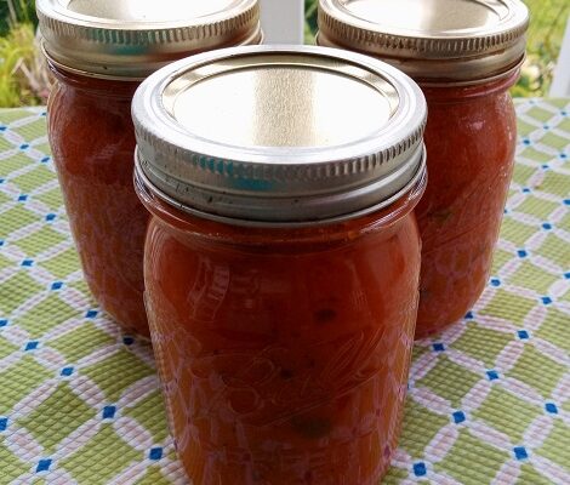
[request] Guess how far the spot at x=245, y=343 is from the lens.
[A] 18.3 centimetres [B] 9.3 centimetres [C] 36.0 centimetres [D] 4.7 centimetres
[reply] [C] 36.0 centimetres
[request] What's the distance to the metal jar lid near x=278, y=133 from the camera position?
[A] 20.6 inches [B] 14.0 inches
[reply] [B] 14.0 inches
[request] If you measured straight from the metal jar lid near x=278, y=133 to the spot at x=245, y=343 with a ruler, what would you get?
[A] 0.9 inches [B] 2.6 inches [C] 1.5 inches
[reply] [B] 2.6 inches
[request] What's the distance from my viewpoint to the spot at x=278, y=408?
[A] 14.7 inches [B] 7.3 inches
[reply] [A] 14.7 inches
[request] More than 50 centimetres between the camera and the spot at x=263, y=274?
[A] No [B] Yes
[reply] [A] No
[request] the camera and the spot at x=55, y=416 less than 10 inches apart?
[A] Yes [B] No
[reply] [B] No
